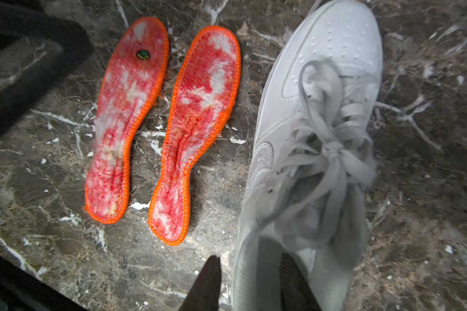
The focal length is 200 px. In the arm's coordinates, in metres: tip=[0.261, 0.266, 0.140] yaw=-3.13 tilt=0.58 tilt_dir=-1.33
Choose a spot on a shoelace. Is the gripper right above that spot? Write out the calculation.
Shoelace: at (335, 118)
Spot straight below the gripper: (252, 252)
Gap right in the image ≈ 0.053 m
Gap up in the image ≈ 0.074 m
Image right, in the arm's axes = (cos(yaw), sin(yaw)) = (cos(-3.13), sin(-3.13)) = (-1.000, -0.012)
Image up, in the arm's axes = (-sin(yaw), cos(yaw)) = (0.012, -1.000)
Move = gap right × image right + gap up × image up = 0.053 × (-1.000, -0.012) + 0.074 × (0.012, -1.000) = (-0.052, -0.075) m
New position = tip + move = (0.261, 0.266) + (-0.052, -0.075) = (0.209, 0.191) m
Length of the move = √((-0.052)² + (-0.075)²) = 0.091 m
Lined up (within 0.02 m)? 0.091 ≥ 0.02, so no
